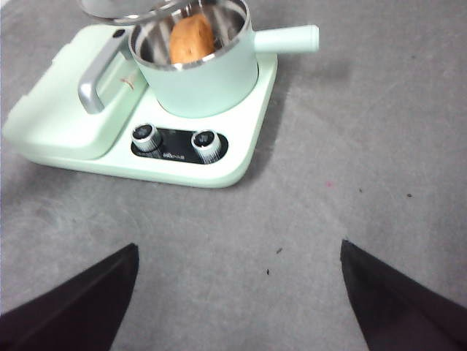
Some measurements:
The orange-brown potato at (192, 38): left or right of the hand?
left
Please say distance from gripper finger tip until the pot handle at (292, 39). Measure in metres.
0.339m
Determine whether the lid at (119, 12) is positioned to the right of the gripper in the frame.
no
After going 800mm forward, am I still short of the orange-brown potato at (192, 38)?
no
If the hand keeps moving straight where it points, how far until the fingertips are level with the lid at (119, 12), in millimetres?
313mm
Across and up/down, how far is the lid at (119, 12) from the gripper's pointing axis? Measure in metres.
0.137m left, then 0.107m up
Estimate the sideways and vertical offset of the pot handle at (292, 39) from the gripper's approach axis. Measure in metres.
0.064m right, then 0.079m up
